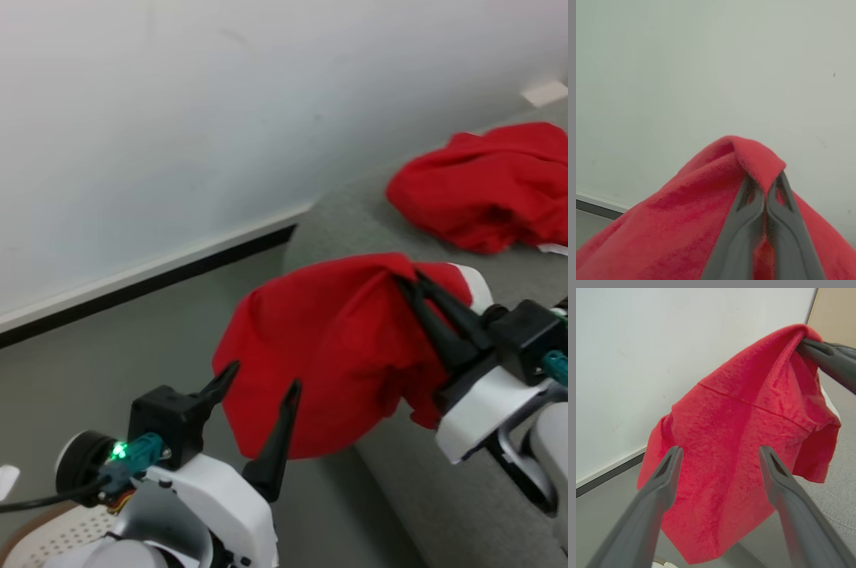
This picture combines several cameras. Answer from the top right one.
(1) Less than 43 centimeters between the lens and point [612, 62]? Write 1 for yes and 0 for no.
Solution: 0
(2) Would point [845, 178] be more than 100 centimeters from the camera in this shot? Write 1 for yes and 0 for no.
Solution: 0
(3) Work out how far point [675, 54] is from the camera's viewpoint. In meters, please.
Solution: Approx. 0.640 meters.
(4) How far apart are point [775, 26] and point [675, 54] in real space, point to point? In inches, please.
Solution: Approx. 9.6 inches.
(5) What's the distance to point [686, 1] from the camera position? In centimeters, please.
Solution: Approx. 59.5 centimeters.
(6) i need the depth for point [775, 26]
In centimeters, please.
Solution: Approx. 54.5 centimeters.
